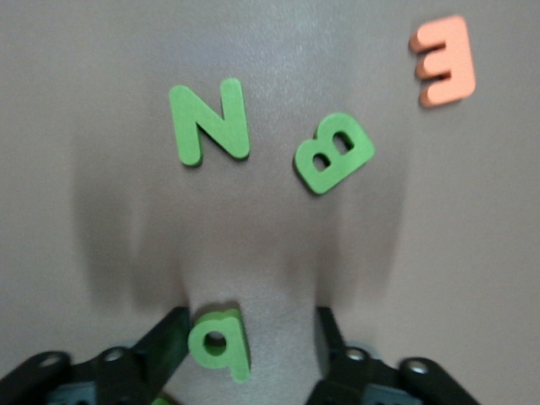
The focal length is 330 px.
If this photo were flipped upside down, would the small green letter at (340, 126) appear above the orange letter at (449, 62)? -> Yes.
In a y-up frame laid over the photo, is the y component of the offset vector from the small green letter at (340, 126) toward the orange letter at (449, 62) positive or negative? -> Positive.
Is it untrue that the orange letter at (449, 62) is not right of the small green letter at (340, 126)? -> Yes.
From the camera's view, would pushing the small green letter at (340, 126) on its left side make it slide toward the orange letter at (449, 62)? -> Yes.
